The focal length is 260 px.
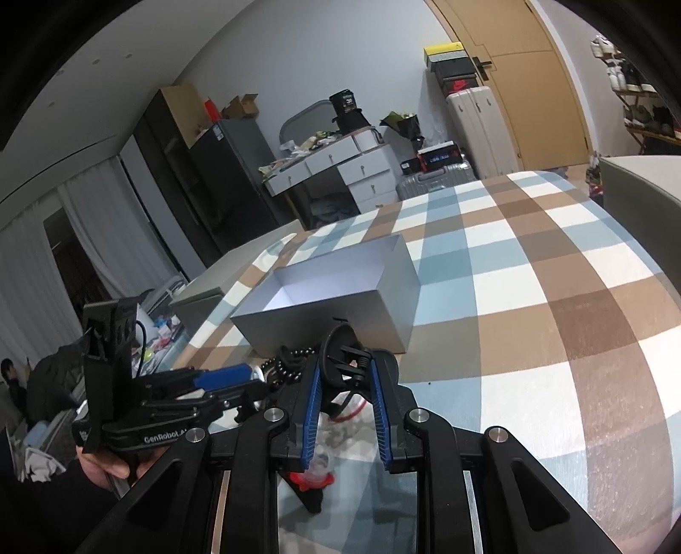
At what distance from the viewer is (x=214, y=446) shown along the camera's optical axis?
64mm

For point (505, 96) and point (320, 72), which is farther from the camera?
point (320, 72)

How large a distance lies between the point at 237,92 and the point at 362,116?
1416 mm

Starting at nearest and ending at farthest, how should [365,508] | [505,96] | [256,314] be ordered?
[365,508] < [256,314] < [505,96]

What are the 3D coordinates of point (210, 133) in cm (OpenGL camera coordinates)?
(-114.6, 135.2, -166.2)

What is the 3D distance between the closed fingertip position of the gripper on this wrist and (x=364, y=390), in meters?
0.015

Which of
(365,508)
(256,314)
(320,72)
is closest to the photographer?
(365,508)

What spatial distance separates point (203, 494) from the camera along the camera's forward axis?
4.7 centimetres

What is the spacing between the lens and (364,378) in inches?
4.72

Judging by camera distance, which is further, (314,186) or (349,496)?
(314,186)

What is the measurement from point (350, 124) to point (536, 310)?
5.833 feet

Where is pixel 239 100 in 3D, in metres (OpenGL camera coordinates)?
(-0.969, 1.760, -1.732)

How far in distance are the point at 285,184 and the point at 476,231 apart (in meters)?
1.834

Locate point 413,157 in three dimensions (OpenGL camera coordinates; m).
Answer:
(0.513, 1.077, -1.792)

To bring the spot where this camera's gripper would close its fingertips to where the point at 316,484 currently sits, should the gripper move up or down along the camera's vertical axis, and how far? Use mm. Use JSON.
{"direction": "down", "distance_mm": 77}

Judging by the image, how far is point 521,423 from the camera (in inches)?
4.45

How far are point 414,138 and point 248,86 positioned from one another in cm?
164.5

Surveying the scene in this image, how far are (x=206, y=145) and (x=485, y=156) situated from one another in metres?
2.141

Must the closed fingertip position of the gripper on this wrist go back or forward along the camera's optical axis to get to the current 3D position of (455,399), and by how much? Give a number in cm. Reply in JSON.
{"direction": "forward", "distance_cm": 2.1}

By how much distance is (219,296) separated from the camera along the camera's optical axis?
55.1 centimetres

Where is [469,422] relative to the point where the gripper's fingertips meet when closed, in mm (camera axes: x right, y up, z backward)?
(72, -39, -3)

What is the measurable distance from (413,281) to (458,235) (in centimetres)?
13.5

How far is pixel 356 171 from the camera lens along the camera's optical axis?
64.89 inches

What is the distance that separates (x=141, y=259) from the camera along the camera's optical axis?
101.31 inches

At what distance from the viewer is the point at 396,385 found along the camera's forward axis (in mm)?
96

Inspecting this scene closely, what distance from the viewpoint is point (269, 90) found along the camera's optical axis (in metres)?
1.764

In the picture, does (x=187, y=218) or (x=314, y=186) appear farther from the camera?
(x=187, y=218)
